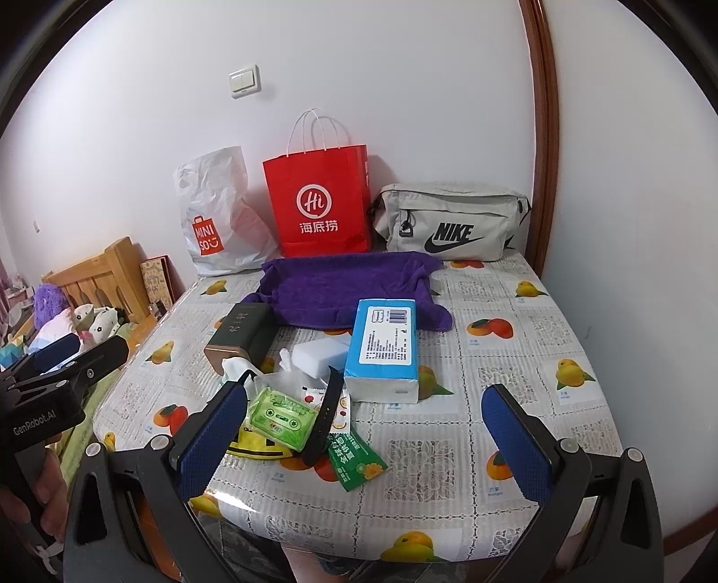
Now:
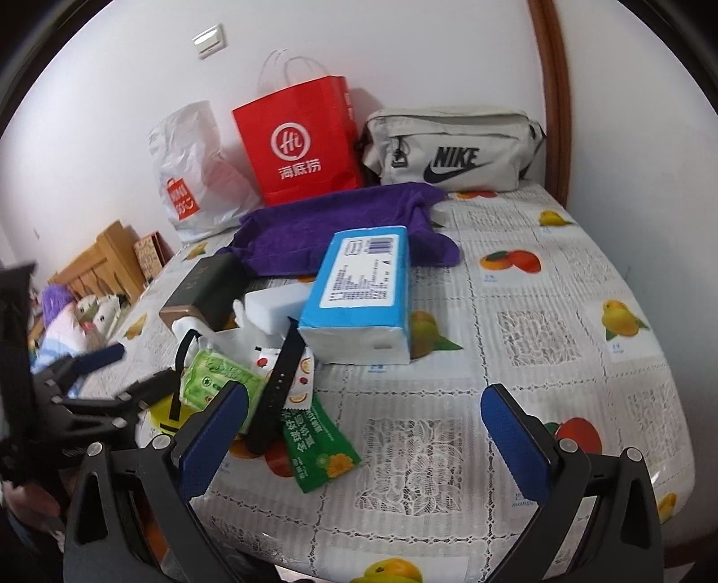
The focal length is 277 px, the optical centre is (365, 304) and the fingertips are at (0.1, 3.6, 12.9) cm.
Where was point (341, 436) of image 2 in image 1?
[372, 451]
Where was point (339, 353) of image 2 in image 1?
[368, 394]
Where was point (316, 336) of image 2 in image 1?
[356, 383]
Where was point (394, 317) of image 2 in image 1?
[412, 373]
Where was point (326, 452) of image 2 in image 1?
[363, 462]
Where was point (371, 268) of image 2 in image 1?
[393, 335]
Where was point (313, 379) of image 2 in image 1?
[349, 412]
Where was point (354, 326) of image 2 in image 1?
[384, 377]
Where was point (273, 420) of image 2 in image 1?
[321, 441]
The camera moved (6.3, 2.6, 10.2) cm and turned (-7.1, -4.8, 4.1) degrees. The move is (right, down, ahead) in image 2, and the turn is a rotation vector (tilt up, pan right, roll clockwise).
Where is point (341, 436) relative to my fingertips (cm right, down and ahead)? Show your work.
Match in image 1: (372, 451)
Lens distortion: too large to triangulate
Estimated depth ~ 20.1 cm
Right of the camera ~ -1.9 cm
Down from the camera ~ 10.4 cm
From the fingertips = (right, down, depth) - fingertips = (-1.9, 10.4, 20.1) - (0.1, 3.6, 12.9) = (-2.0, 6.8, 7.2) cm
Between the fingers? no
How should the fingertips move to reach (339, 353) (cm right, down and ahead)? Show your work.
Match in image 1: (368, 394)
Lens distortion: small
Without the rotation = (368, 394) rotated by (7.1, 4.8, -4.1) degrees = (396, 356)
Parallax in x = 396 - 339 = 57 px
Pixels from centre = 396 - 365 = 31 px
Depth = (focal length * move right - pixels from centre * move ahead) / parallax = (277 * 6.3 - 31 * 10.2) / 57 = (1745.1 - 316.2) / 57 = 1428.9 / 57 = 25.1 cm
Right of the camera = (x - centre x) * depth / focal length = (339 - 365) * 25.1 / 277 = -2.4 cm
Down from the camera = (y - centre y) * depth / focal length = (353 - 304) * 25.1 / 277 = 4.4 cm
From the fingertips = (right, down, depth) - fingertips = (-2.4, 4.4, 25.1) - (0.1, 3.6, 12.9) = (-2.5, 0.8, 12.2) cm
Between the fingers? no
